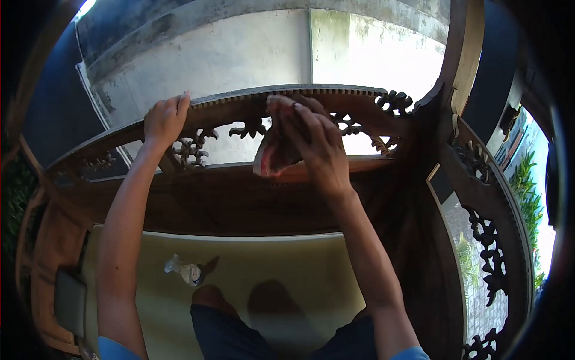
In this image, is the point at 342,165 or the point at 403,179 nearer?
the point at 342,165

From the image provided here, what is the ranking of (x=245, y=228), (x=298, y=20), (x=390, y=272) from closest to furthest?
(x=390, y=272), (x=245, y=228), (x=298, y=20)

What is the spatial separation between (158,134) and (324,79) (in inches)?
51.62

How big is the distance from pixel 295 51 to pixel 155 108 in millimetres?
1314

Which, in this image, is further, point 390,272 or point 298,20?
point 298,20

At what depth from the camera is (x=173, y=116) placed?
27.5cm

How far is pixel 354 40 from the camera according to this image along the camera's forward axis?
1.00 m

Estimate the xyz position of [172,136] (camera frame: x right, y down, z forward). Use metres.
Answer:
(-0.193, -0.086, 0.284)

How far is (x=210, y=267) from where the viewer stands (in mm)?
782

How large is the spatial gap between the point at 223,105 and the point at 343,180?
0.26m

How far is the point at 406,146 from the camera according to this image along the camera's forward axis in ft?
1.27

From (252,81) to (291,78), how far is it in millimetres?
323

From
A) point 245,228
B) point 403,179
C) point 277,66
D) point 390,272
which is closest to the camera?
point 390,272

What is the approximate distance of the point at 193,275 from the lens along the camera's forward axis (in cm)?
71.2

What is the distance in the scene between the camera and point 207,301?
0.42 metres

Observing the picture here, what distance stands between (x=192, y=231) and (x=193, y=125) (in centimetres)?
57.4

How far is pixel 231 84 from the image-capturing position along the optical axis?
1405 mm

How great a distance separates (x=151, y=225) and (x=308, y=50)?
5.169ft

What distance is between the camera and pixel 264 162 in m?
0.30

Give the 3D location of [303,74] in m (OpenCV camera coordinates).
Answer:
(0.198, -0.893, 1.308)

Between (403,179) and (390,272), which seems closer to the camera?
(390,272)

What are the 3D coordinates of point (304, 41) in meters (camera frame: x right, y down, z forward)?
(0.187, -1.092, 1.094)

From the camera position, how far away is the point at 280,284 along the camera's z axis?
749mm
